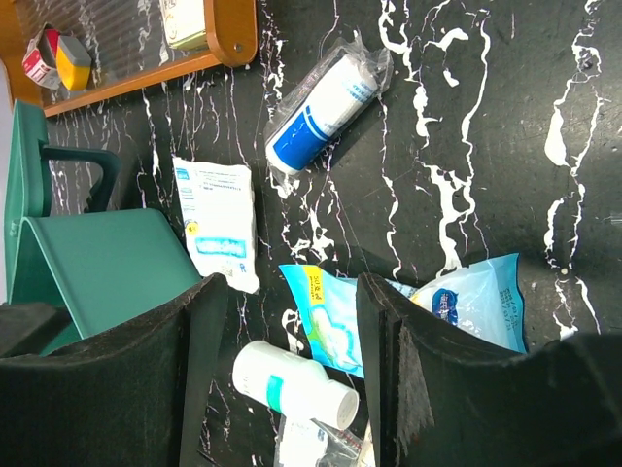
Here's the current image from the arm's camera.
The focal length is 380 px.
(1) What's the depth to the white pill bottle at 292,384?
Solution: around 10.8 in
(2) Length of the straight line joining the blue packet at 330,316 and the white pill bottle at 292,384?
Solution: around 2.4 in
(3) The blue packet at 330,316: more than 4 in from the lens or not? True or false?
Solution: true
